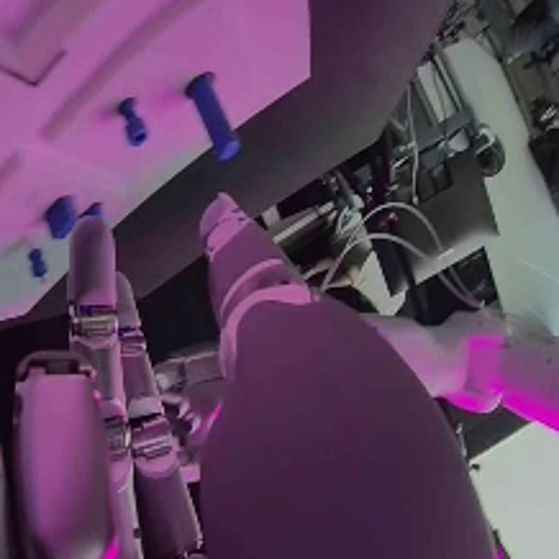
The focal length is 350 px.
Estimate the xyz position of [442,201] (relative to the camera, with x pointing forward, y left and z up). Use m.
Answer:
(1.461, -0.715, 0.289)

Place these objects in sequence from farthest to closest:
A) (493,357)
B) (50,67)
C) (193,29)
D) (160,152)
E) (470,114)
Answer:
1. (470,114)
2. (493,357)
3. (160,152)
4. (193,29)
5. (50,67)

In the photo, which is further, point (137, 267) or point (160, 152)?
point (137, 267)

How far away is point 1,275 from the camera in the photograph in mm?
227

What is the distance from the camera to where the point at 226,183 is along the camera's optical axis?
1.418 feet

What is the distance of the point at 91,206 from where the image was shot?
9.57 inches

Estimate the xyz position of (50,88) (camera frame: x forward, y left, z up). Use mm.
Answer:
(133, 103, 78)

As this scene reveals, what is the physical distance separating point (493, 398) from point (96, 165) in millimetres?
541

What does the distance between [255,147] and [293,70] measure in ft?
0.379

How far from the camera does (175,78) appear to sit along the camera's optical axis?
189 millimetres

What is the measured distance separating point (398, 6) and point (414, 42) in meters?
0.094

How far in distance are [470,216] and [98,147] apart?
1569 millimetres

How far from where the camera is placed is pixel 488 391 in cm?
45.6

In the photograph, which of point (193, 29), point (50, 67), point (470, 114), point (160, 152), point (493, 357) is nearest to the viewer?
point (50, 67)

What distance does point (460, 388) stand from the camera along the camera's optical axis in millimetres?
459

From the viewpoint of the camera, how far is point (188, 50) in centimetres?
17.6

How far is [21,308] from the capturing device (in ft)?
1.040

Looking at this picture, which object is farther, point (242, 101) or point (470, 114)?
point (470, 114)

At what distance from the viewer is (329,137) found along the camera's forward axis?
20.36 inches

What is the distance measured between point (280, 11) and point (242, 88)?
64mm

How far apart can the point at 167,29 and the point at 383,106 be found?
43.2 cm

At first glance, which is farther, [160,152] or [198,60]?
[160,152]

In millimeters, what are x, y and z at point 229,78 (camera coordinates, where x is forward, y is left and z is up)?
(228, 30, 113)
